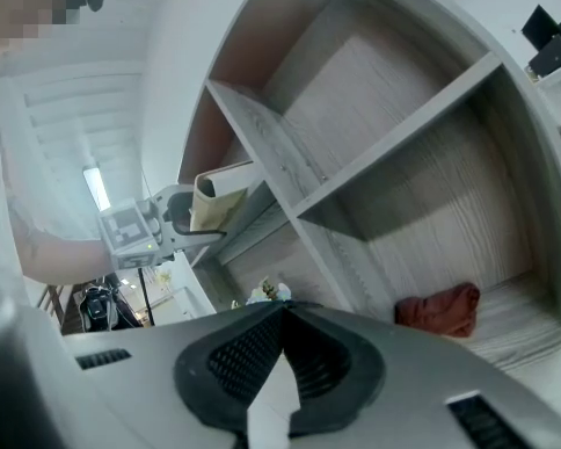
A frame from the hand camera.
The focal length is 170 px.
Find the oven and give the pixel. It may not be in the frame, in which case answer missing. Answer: missing
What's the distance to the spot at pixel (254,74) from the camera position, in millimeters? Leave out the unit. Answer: 274
